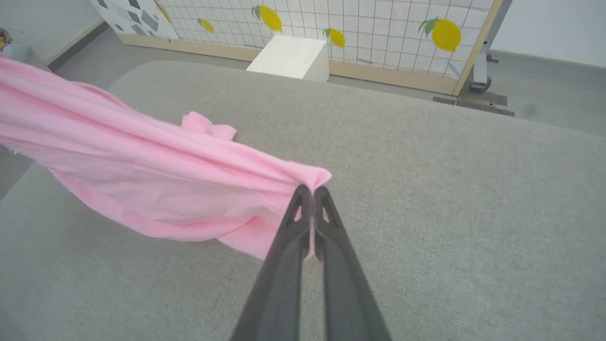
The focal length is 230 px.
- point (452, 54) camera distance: 625 millimetres.
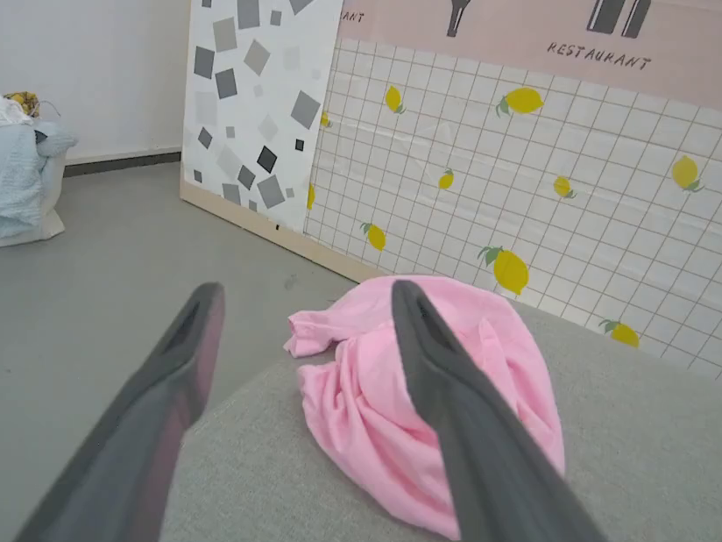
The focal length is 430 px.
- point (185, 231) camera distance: 1247 millimetres.
